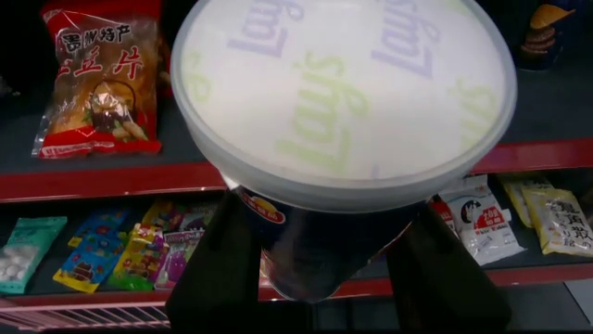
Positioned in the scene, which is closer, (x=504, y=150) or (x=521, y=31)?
(x=504, y=150)

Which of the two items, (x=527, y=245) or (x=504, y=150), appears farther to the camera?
(x=527, y=245)

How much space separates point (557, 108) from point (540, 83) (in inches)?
2.58

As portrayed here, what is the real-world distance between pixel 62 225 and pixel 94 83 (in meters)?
0.653

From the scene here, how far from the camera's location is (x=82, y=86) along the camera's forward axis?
1.380 feet

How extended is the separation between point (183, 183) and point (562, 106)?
555mm

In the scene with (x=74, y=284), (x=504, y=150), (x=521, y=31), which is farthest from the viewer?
(x=74, y=284)

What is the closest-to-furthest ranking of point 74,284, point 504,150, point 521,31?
point 504,150 < point 521,31 < point 74,284

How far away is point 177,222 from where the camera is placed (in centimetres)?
82.0

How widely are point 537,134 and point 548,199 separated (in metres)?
0.540

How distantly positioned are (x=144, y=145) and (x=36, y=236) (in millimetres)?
698

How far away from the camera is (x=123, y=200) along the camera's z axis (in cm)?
88.5

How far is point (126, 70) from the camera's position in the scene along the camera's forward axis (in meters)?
0.422

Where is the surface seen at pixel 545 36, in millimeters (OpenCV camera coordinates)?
(398, -222, 480)

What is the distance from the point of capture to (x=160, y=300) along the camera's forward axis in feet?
2.294

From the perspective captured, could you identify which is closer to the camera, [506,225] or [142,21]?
[142,21]

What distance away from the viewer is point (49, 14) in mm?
457

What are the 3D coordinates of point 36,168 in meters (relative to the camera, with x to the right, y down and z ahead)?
(-0.367, -0.010, 0.422)

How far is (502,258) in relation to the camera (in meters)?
0.719

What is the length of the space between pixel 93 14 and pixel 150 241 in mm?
530

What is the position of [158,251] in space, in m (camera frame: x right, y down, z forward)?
(-0.344, 0.192, 0.751)

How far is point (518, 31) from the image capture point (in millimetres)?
518

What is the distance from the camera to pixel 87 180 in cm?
41.3
